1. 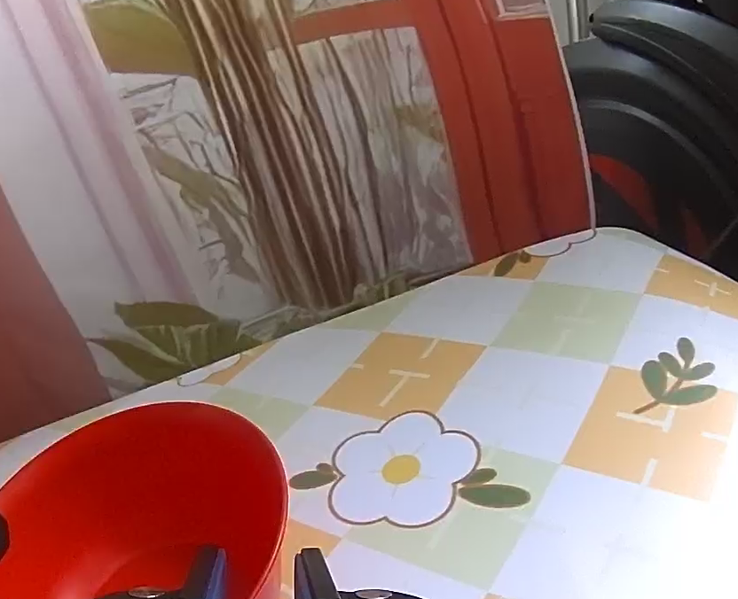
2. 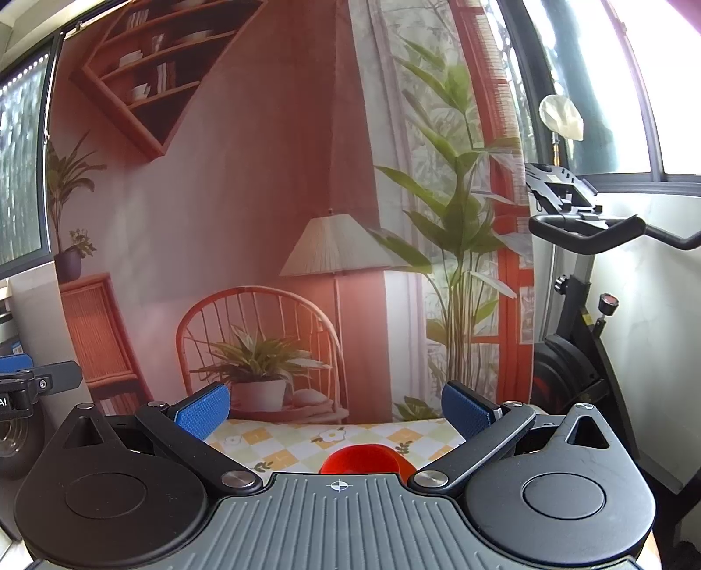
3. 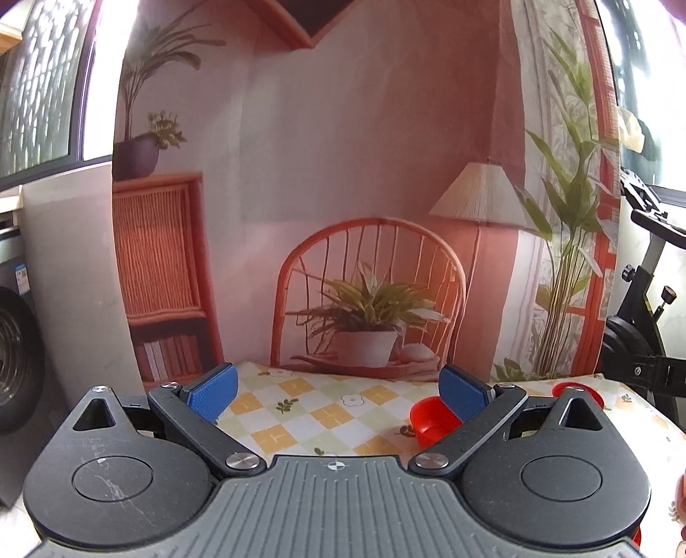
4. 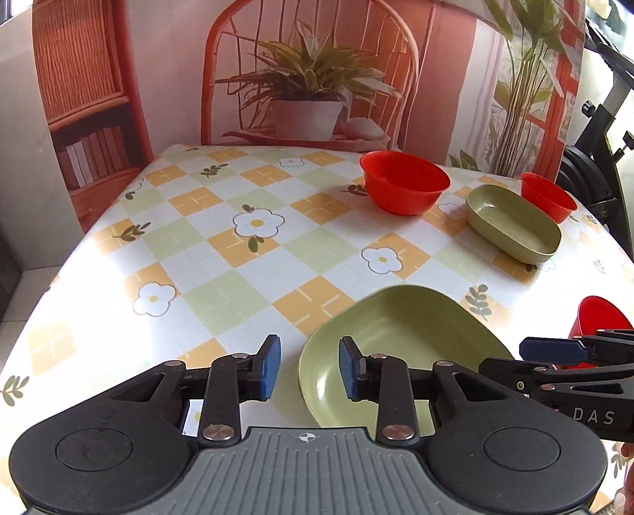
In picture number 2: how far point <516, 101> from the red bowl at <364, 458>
1.491 meters
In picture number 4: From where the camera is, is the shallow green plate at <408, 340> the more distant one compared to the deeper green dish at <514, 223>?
no
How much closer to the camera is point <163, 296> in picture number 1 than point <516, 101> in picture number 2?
0.621 meters
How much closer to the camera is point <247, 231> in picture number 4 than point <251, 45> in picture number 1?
0.068 meters
